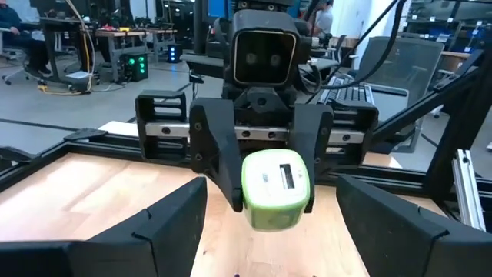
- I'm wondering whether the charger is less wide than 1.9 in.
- yes
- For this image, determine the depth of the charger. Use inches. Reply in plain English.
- The charger appears at a camera distance of 4.3 in.
